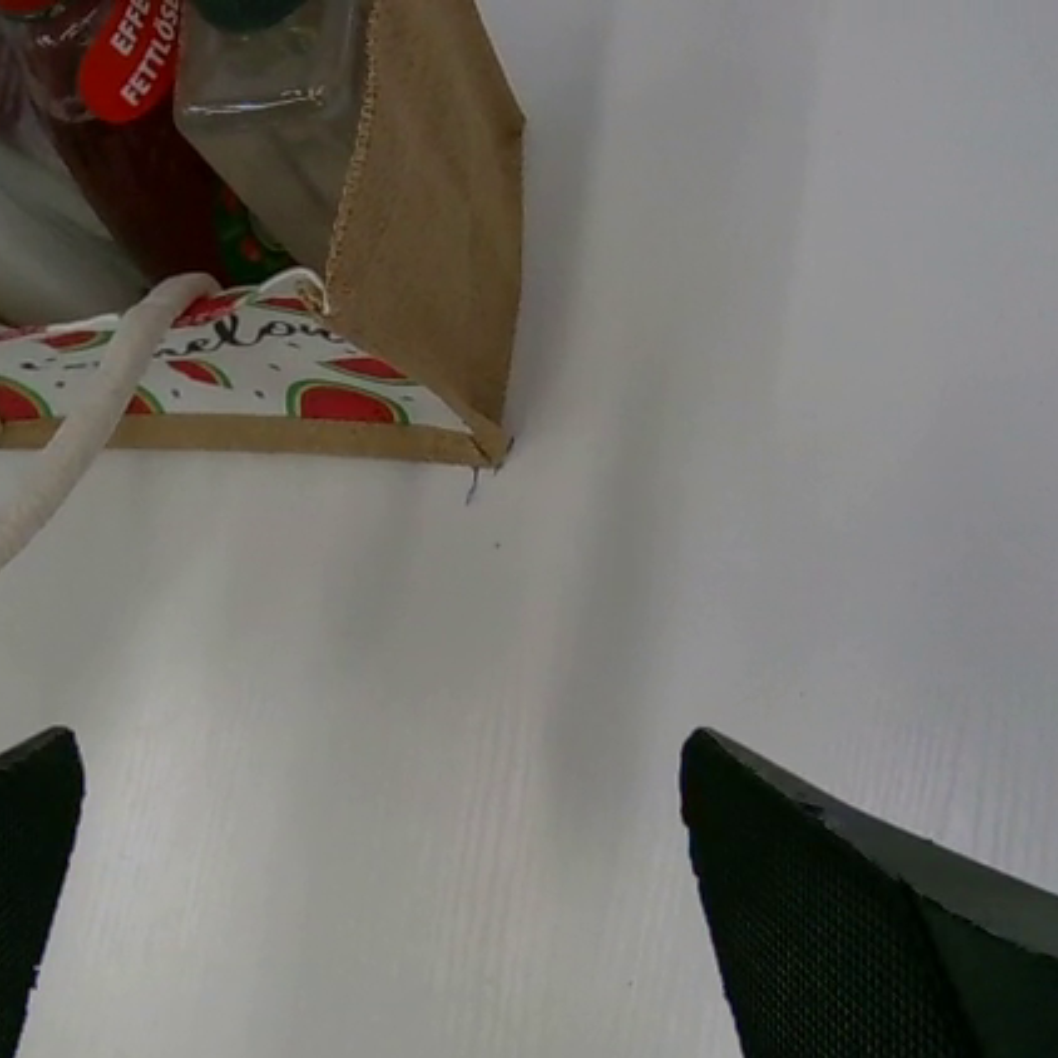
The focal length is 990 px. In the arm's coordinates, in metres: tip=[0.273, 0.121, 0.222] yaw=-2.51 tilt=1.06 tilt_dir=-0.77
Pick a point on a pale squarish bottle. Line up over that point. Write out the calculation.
Pale squarish bottle: at (269, 68)
Spot straight below the gripper: (546, 760)
Gap right in the picture ≈ -0.039 m
Gap up in the picture ≈ 0.153 m
Picture right, in the arm's axes = (cos(yaw), sin(yaw)) = (cos(-2.51), sin(-2.51)) = (-0.807, -0.590)
Picture up, in the arm's axes = (-sin(yaw), cos(yaw)) = (0.590, -0.807)
Move = gap right * picture right + gap up * picture up = -0.039 * (-0.807, -0.590) + 0.153 * (0.590, -0.807) = (0.122, -0.100) m
New position = tip + move = (0.273, 0.121) + (0.122, -0.100) = (0.395, 0.021) m
Distance to move = sqrt(0.122^2 + (-0.100)^2) = 0.158 m
Lined up to begin with (within 0.02 m)? 0.158 >= 0.02, so no
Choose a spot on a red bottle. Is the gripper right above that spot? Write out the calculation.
Red bottle: at (96, 56)
Spot straight below the gripper: (546, 760)
Gap right in the picture ≈ -0.082 m
Gap up in the picture ≈ 0.161 m
Picture right, in the arm's axes = (cos(yaw), sin(yaw)) = (cos(-2.51), sin(-2.51)) = (-0.807, -0.590)
Picture up, in the arm's axes = (-sin(yaw), cos(yaw)) = (0.590, -0.807)
Move = gap right * picture right + gap up * picture up = -0.082 * (-0.807, -0.590) + 0.161 * (0.590, -0.807) = (0.161, -0.082) m
New position = tip + move = (0.273, 0.121) + (0.161, -0.082) = (0.434, 0.039) m
Distance to move = sqrt(0.161^2 + (-0.082)^2) = 0.181 m
Lined up (within 0.02 m)? 0.181 >= 0.02, so no
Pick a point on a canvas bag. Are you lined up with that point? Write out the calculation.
Canvas bag: at (409, 314)
Spot straight below the gripper: (546, 760)
Gap right in the picture ≈ -0.021 m
Gap up in the picture ≈ 0.118 m
Picture right, in the arm's axes = (cos(yaw), sin(yaw)) = (cos(-2.51), sin(-2.51)) = (-0.807, -0.590)
Picture up, in the arm's axes = (-sin(yaw), cos(yaw)) = (0.590, -0.807)
Move = gap right * picture right + gap up * picture up = -0.021 * (-0.807, -0.590) + 0.118 * (0.590, -0.807) = (0.087, -0.083) m
New position = tip + move = (0.273, 0.121) + (0.087, -0.083) = (0.360, 0.038) m
Distance to move = sqrt(0.087^2 + (-0.083)^2) = 0.120 m
Lined up (within 0.02 m)? 0.120 >= 0.02, so no
